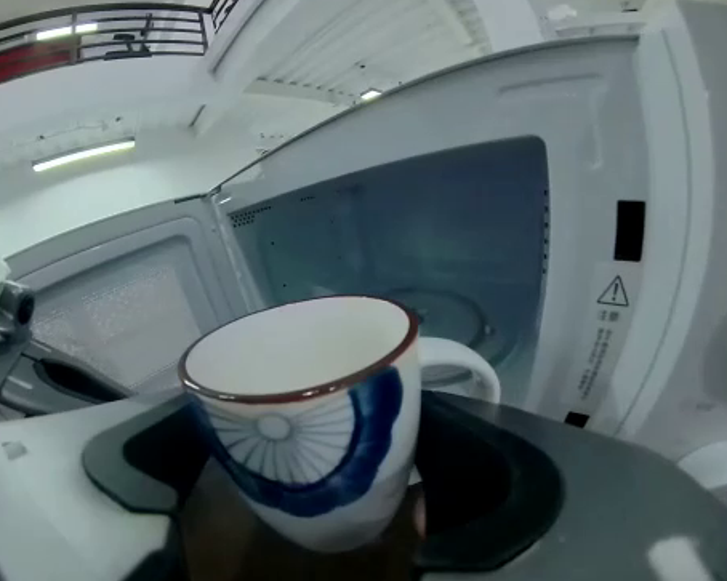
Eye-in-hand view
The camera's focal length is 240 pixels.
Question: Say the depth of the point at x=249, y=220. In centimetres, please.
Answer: Approximately 24.9 cm

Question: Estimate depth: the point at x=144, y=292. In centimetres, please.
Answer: Approximately 17.1 cm

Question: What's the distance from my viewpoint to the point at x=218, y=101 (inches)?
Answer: Approximately 68.0 in

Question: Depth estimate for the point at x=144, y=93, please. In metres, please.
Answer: Approximately 1.174 m

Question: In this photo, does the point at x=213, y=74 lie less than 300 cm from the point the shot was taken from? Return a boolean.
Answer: True

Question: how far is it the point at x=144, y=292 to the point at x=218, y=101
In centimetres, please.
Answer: Approximately 273.6 cm

